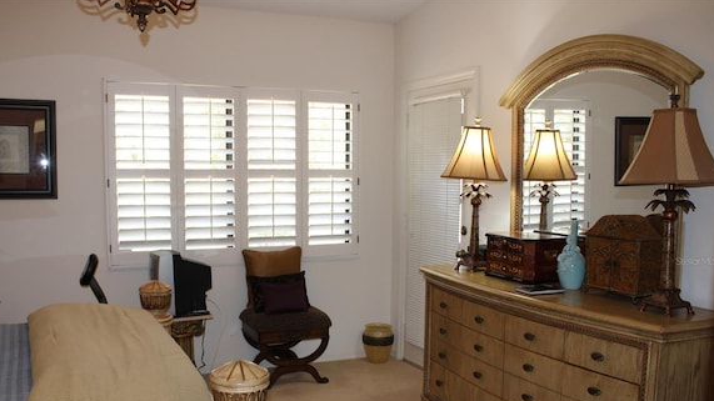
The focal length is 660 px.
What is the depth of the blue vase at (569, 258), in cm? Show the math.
Edge pixels: (572, 219), (572, 290)
Actual size ≈ 35.2 cm
Apparent size = 290 - 219 = 71 px
Distance = focal length × actual size / apparent size = 660 × 35.2 / 71 = 327.2 cm
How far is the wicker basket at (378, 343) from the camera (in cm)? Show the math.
Edge pixels: (378, 322), (378, 363)
Actual size ≈ 33.8 cm
Apparent size = 363 - 322 = 41 px
Distance = focal length × actual size / apparent size = 660 × 33.8 / 41 = 544.1 cm
